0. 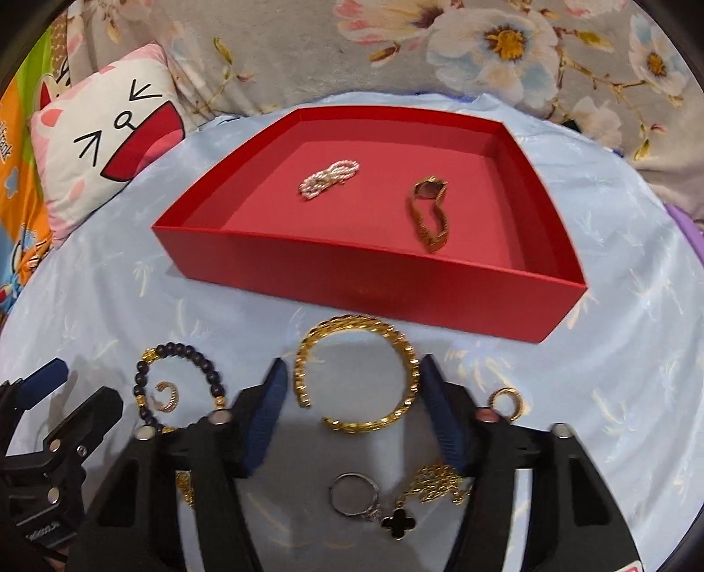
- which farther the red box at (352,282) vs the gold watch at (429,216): the gold watch
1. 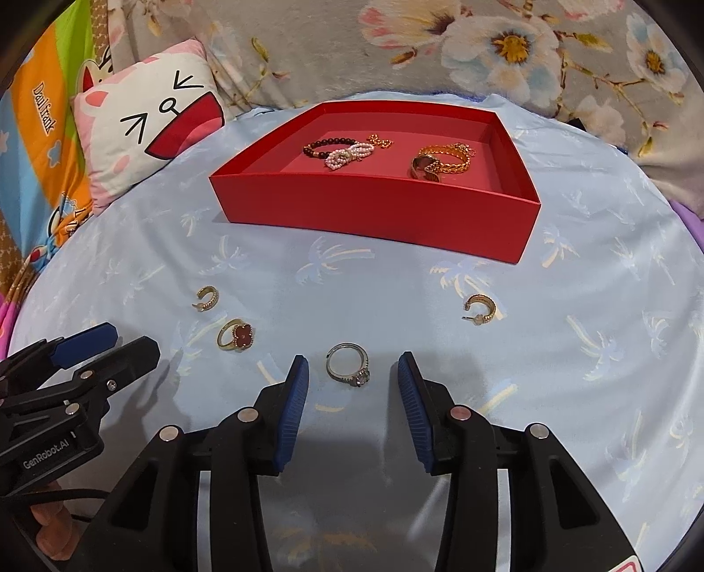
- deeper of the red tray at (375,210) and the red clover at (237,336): the red tray
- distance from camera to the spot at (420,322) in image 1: 14.2 centimeters
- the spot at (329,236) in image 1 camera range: 19.4 centimeters
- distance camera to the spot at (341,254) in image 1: 18.1 centimeters
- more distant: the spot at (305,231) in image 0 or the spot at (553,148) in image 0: the spot at (553,148) in image 0
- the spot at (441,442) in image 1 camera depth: 6.8 centimeters
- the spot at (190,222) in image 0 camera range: 16.8 centimeters
